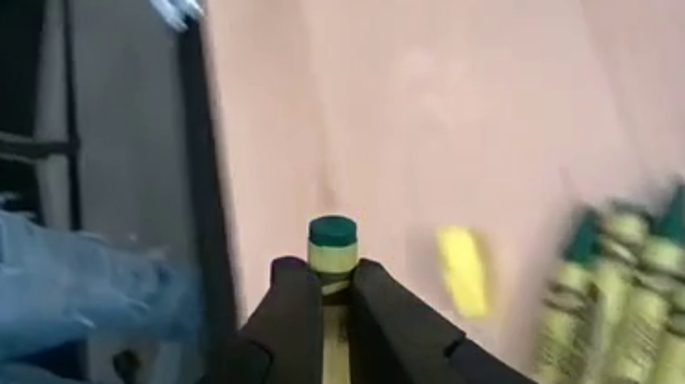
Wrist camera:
From the image, the width of the yellow stub @ <465, 269> is estimated at 0.012 meters.
Measured from the camera, the yellow stub @ <465, 269> is 0.163 meters away.
The longest side of the yellow stub @ <465, 269> is approximately 0.024 meters.
